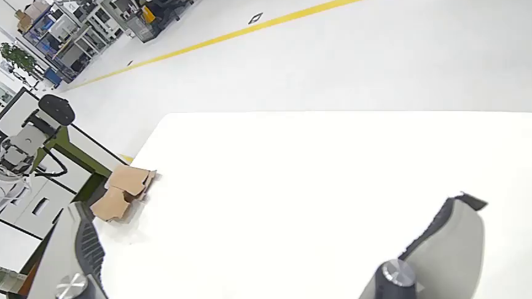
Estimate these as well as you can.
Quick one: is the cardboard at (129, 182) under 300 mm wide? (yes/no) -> yes
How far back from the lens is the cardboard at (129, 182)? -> Somewhere near 695 mm.
